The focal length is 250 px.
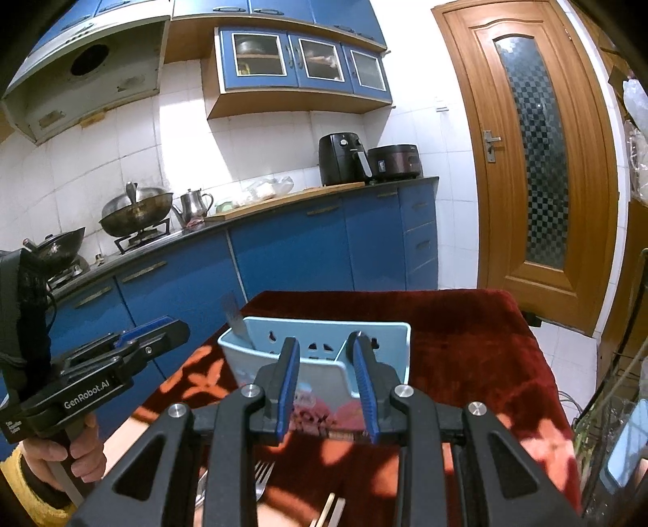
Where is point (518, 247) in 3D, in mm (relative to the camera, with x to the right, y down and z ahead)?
(1068, -184, 1055)

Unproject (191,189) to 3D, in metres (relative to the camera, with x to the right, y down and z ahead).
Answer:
(-0.641, -0.445, 1.018)

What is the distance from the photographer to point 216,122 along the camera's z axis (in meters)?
0.99

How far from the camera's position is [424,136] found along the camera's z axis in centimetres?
124.2

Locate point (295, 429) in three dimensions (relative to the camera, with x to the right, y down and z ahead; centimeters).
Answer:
(-3.3, 16.5, 24.2)

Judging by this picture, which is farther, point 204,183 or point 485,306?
point 204,183

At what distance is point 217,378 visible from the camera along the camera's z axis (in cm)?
35.4

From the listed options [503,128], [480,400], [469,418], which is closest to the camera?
[469,418]

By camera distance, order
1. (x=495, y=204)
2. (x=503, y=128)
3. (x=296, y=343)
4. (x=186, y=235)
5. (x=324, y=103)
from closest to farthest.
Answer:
(x=296, y=343) < (x=186, y=235) < (x=503, y=128) < (x=495, y=204) < (x=324, y=103)

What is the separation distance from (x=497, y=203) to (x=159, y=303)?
1.58 metres

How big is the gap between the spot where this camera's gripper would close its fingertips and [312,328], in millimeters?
134

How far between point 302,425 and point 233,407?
7.97 inches

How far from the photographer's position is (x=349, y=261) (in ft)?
3.42

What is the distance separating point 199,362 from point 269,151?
118.7cm

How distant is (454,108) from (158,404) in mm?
1685

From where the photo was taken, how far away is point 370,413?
74mm

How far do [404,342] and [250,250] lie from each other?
653 mm

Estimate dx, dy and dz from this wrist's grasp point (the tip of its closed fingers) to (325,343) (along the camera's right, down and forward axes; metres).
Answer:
(-0.001, 0.031, 0.132)

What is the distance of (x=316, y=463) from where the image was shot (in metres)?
0.20

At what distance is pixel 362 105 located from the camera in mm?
1269

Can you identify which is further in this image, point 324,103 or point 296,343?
point 324,103

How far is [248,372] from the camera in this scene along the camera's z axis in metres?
0.23

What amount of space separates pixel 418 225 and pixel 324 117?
90.7cm

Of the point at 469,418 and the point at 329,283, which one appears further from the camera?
the point at 329,283

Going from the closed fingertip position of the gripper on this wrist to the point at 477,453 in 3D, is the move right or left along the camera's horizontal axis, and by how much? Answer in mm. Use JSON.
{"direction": "right", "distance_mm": 41}

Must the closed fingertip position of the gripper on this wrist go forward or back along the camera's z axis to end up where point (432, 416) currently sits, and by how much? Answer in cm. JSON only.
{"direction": "back", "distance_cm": 6.6}

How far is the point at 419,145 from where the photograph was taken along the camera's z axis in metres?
1.30
